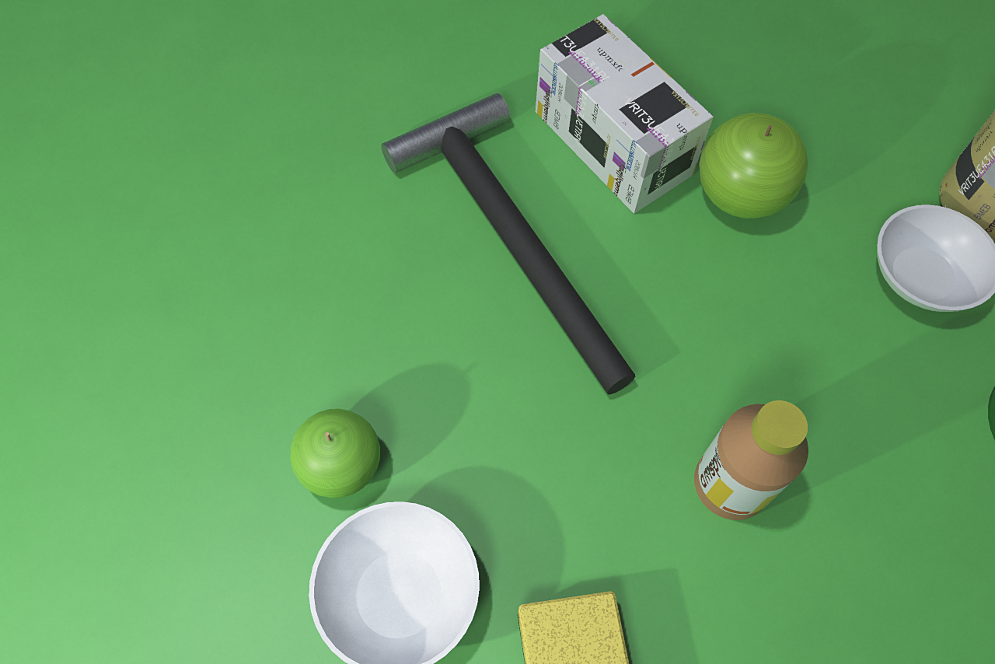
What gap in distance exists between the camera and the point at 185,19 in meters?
0.826

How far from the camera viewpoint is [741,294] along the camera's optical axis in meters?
0.705

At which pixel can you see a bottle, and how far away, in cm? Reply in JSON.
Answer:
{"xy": [752, 459], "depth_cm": 54.4}

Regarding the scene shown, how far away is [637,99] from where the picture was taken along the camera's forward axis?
0.692 meters

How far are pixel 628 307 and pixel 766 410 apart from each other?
18.7cm

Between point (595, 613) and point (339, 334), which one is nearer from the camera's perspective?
point (595, 613)

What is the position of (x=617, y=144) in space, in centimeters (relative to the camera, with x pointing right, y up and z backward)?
(9.4, 14.7, -69.6)

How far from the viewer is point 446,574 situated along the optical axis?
0.595 metres

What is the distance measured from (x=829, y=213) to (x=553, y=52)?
0.866ft

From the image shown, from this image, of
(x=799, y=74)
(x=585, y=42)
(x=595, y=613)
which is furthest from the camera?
(x=799, y=74)

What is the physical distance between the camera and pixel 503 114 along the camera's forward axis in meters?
0.756

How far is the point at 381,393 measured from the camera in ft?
2.172

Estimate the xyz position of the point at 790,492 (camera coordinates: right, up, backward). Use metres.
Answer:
(0.209, -0.114, -0.633)

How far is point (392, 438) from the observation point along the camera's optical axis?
647mm

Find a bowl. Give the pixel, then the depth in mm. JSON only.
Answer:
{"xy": [394, 586], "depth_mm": 596}

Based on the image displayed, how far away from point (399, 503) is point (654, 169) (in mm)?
321

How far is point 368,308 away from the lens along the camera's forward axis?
694mm

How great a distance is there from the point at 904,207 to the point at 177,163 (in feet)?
2.008

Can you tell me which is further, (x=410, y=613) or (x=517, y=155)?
(x=517, y=155)
